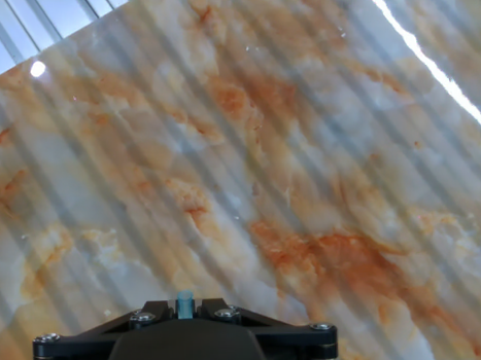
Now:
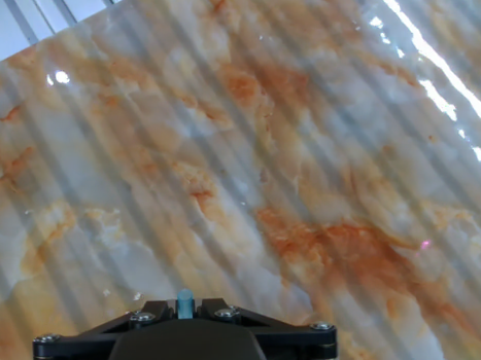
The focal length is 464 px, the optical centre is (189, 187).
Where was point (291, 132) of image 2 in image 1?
[281, 143]
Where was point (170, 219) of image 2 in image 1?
[166, 237]
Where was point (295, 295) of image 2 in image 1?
[290, 306]
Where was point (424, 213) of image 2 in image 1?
[412, 219]
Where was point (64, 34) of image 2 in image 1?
[50, 52]
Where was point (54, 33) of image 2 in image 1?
[39, 51]
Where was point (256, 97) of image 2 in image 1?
[246, 109]
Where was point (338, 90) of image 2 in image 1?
[325, 99]
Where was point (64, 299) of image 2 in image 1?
[66, 321]
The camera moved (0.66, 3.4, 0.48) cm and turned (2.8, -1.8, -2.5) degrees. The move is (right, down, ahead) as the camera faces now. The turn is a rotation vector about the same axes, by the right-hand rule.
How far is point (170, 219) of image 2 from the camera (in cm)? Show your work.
In image 1: (166, 237)
Lens distortion: small
With the camera's turn undone = (166, 237) rotated by (-2.8, 1.8, 2.5) degrees = (178, 259)
Shift in y = 259 − 219 = 40 px
Pixels from centre = 259 − 187 = 72 px
Depth = (focal length × move down − pixels from centre × move ahead) / shift = (464 × 3.4 − 72 × 0.48) / 40 = (1577.6 − 34.56) / 40 = 1543.04 / 40 = 38.6 cm
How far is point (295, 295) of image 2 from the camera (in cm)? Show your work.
In image 1: (290, 306)
Lens distortion: small
With the camera's turn undone = (290, 306) rotated by (-2.8, 1.8, 2.5) degrees = (301, 336)
Shift in y = 336 − 295 = 41 px
Pixels from centre = 336 − 187 = 149 px
Depth = (focal length × move down − pixels from centre × move ahead) / shift = (464 × 3.4 − 149 × 0.48) / 41 = (1577.6 − 71.52) / 41 = 1506.08 / 41 = 36.7 cm
